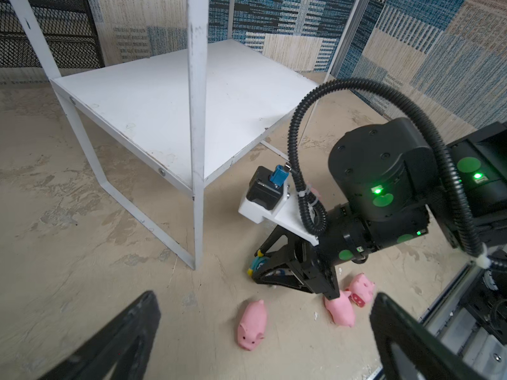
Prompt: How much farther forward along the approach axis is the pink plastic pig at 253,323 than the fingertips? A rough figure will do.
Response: 9 cm

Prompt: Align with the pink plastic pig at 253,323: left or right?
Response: Left

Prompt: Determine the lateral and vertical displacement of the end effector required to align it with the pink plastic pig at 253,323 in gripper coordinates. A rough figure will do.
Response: Left: 1 cm, then down: 16 cm

